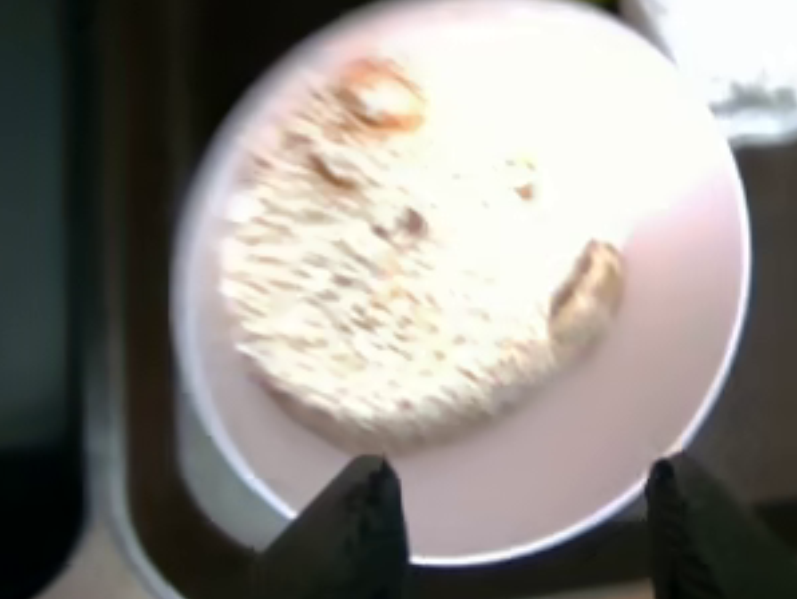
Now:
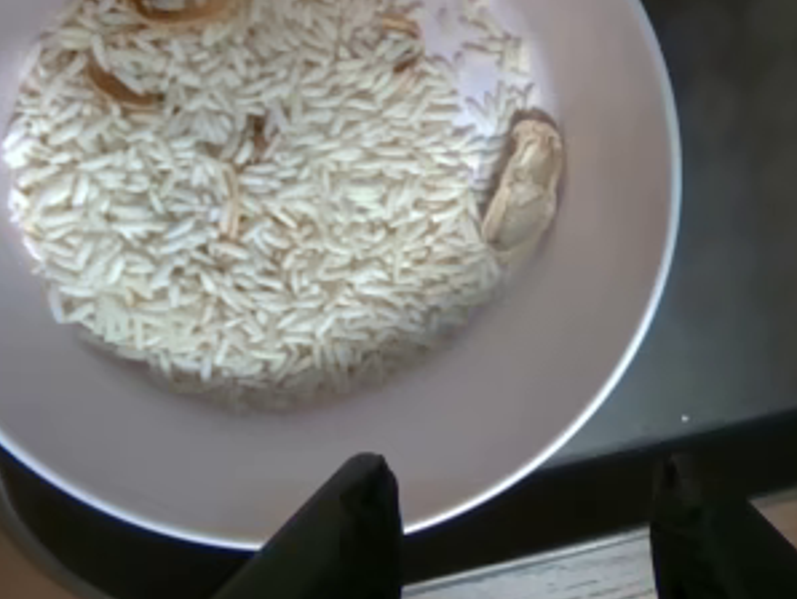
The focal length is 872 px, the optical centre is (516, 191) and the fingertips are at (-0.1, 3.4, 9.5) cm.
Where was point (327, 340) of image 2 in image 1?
[424, 399]
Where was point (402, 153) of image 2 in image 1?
[509, 259]
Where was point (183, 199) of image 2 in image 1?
[354, 267]
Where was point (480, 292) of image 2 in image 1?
[536, 377]
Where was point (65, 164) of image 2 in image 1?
[278, 225]
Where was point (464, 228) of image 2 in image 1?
[537, 324]
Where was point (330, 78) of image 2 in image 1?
[472, 192]
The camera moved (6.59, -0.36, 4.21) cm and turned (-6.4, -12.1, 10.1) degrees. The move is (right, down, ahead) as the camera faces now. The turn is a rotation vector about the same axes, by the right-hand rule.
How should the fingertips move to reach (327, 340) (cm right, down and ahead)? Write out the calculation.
In image 1: (424, 399)
Lens distortion: small
Without the rotation = (424, 399) rotated by (6.4, 12.1, -10.1) degrees = (637, 296)
Disparity in x = 637 - 327 = 310 px
Pixels from centre = 637 - 516 = 121 px
Depth = (focal length * move right - pixels from centre * move ahead) / disparity = (872 * 6.59 - 121 * 4.21) / 310 = (5746.48 - 509.41) / 310 = 5237.07 / 310 = 16.9 cm
Right of the camera = (x - centre x) * depth / focal length = (327 - 516) * 16.9 / 872 = -3.7 cm
Down from the camera = (y - centre y) * depth / focal length = (340 - 191) * 16.9 / 872 = 2.9 cm
From the fingertips = (right, down, depth) - fingertips = (-3.7, 2.9, 16.9) - (-0.1, 3.4, 9.5) = (-3.6, -0.5, 7.4) cm
Is that point where the fingertips would close? no
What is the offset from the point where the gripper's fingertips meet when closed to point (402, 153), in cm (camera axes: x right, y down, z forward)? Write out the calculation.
In image 1: (509, 259)
Lens distortion: small
Without the rotation = (509, 259) rotated by (6.4, 12.1, -10.1) degrees = (698, 146)
Disparity in x = 698 - 402 = 296 px
Pixels from centre = 698 - 516 = 182 px
Depth = (focal length * move right - pixels from centre * move ahead) / disparity = (872 * 6.59 - 182 * 4.21) / 296 = (5746.48 - 766.22) / 296 = 4980.26 / 296 = 16.8 cm
Right of the camera = (x - centre x) * depth / focal length = (402 - 516) * 16.8 / 872 = -2.2 cm
Down from the camera = (y - centre y) * depth / focal length = (153 - 191) * 16.8 / 872 = -0.7 cm
From the fingertips = (right, down, depth) - fingertips = (-2.2, -0.7, 16.8) - (-0.1, 3.4, 9.5) = (-2.1, -4.1, 7.3) cm
Is that point where the fingertips would close? no
